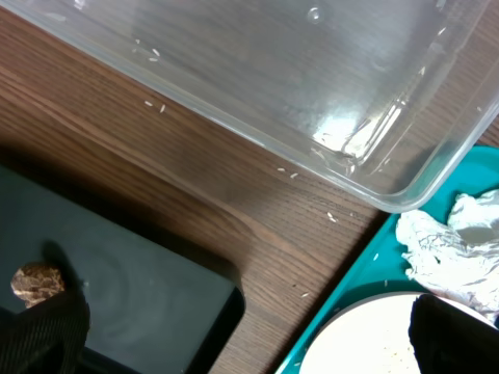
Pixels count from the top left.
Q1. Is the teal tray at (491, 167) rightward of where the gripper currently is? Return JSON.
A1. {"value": true}

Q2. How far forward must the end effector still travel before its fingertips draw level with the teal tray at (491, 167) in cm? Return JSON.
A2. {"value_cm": 17.5}

